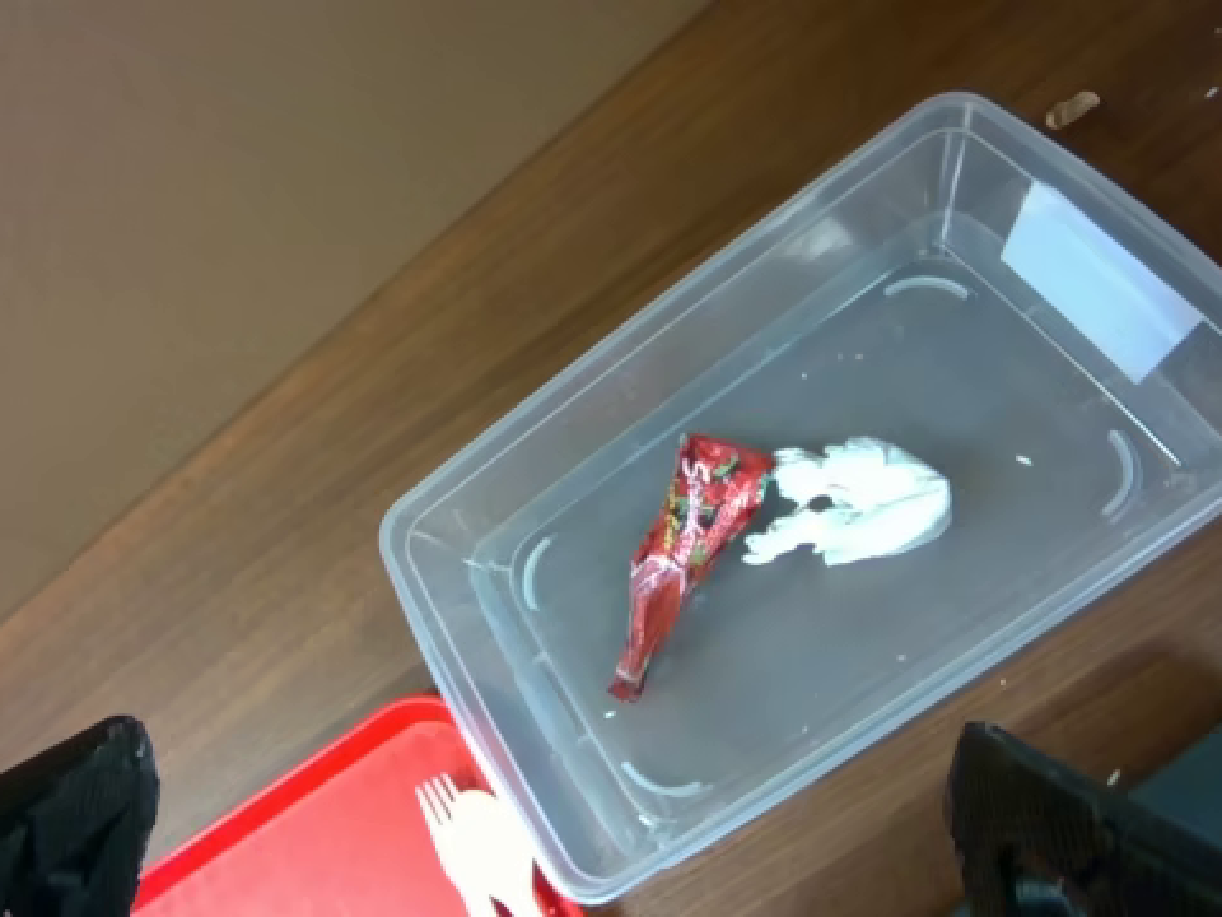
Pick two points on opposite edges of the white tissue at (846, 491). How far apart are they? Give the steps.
Actual size ~ 5.4 cm
Edges: (846, 441), (846, 561)
Apparent size = 561 - 441 = 120 px
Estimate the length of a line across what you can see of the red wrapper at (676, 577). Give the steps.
Actual size ~ 13.4 cm
Edges: (625, 700), (733, 444)
Apparent size = sqrt((733 - 625)**2 + (700 - 444)**2) = 278 px
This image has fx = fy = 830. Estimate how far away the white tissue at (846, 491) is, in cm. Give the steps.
Depth = focal length * actual size / apparent size = 830 * 5.4 / 120 = 37.4 cm
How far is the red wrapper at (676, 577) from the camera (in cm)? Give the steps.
Depth = focal length * actual size / apparent size = 830 * 13.4 / 278 = 40.0 cm
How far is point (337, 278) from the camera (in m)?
0.517
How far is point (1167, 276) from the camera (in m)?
0.294
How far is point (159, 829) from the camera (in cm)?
48.9
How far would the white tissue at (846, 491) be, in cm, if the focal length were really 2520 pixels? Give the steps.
Depth = focal length * actual size / apparent size = 2520 * 5.4 / 120 = 113.4 cm
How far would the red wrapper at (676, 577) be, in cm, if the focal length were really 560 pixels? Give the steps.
Depth = focal length * actual size / apparent size = 560 * 13.4 / 278 = 27.0 cm
